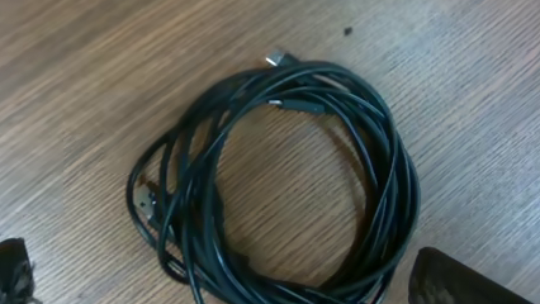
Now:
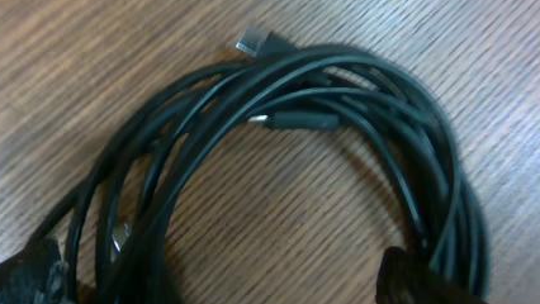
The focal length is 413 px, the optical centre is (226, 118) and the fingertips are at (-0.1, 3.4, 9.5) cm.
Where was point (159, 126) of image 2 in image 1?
[215, 103]
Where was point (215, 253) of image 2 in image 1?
[244, 183]
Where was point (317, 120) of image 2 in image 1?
[311, 106]
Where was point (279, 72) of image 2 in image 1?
[286, 74]
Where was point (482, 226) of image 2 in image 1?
[416, 185]
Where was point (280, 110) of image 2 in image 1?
[288, 98]
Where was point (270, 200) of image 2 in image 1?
[280, 155]
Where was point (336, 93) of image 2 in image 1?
[323, 91]
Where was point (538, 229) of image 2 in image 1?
[461, 198]
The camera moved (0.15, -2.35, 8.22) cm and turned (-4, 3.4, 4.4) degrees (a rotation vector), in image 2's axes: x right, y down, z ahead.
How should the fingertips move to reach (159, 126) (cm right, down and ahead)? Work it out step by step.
In image 1: (215, 103)
Lens distortion: small
Without the rotation = (215, 103) rotated by (4, -3.4, -4.4) degrees = (188, 76)
Disparity in y = 76 - 126 = -50 px
Pixels from centre = 76 - 118 = -42 px
Depth = (focal length × move down - pixels from centre × move ahead) / disparity = (413 × (-2.35) - (-42) × 8.22) / (-50) = (-970.55 - (-345.24)) / (-50) = -625.31 / (-50) = 12.5 cm
Right of the camera = (x - centre x) × depth / focal length = (159 - 226) × 12.5 / 413 = -2.0 cm
Down from the camera = (y - centre y) × depth / focal length = (126 - 118) × 12.5 / 413 = 0.2 cm
From the fingertips = (right, down, depth) - fingertips = (-2.0, 0.2, 12.5) - (-0.1, 3.4, 9.5) = (-1.9, -3.2, 3.0) cm
If I closed now, would that point be between the fingertips? no
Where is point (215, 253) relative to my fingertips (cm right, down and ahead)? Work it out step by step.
In image 1: (244, 183)
Lens distortion: small
Without the rotation = (244, 183) rotated by (4, -3.4, -4.4) degrees = (223, 153)
Disparity in y = 153 - 253 = -100 px
Pixels from centre = 153 - 118 = 35 px
Depth = (focal length × move down - pixels from centre × move ahead) / disparity = (413 × (-2.35) - 35 × 8.22) / (-100) = (-970.55 - 287.7) / (-100) = -1258.25 / (-100) = 12.6 cm
Right of the camera = (x - centre x) × depth / focal length = (215 - 226) × 12.6 / 413 = -0.3 cm
Down from the camera = (y - centre y) × depth / focal length = (253 - 118) × 12.6 / 413 = 4.1 cm
From the fingertips = (right, down, depth) - fingertips = (-0.3, 4.1, 12.6) - (-0.1, 3.4, 9.5) = (-0.2, 0.7, 3.1) cm
If I closed now, would that point be between the fingertips? no
